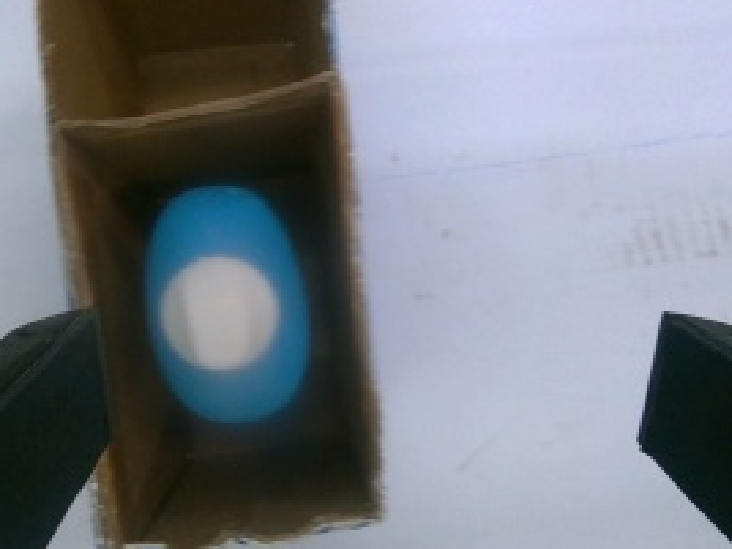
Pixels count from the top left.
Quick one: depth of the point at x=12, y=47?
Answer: 34.6 cm
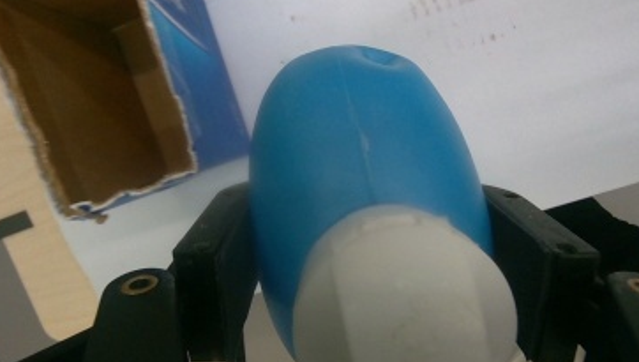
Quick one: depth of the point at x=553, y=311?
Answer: 7.5 cm
